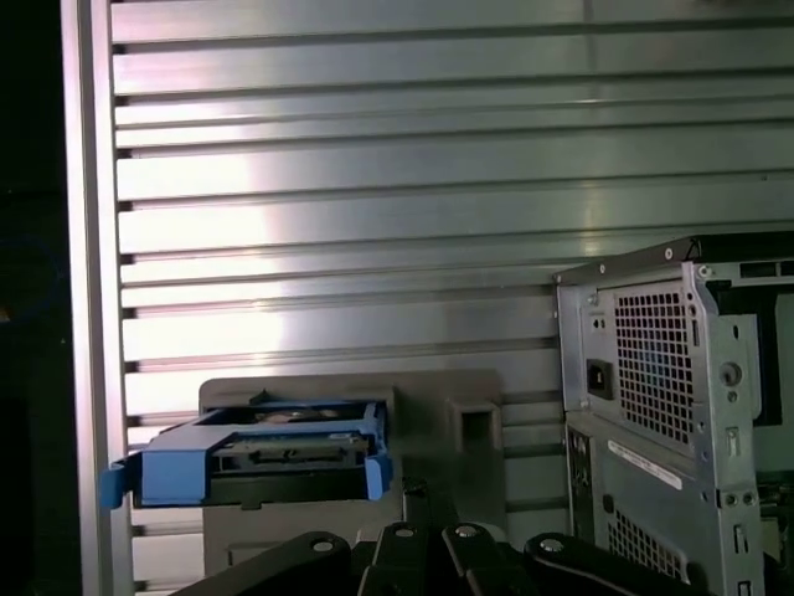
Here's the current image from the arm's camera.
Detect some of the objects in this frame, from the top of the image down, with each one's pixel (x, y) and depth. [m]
1. metal computer case: [675, 395], 0.243 m
2. gray plastic panel: [444, 428], 0.356 m
3. blue hard drive caddy: [253, 456], 0.206 m

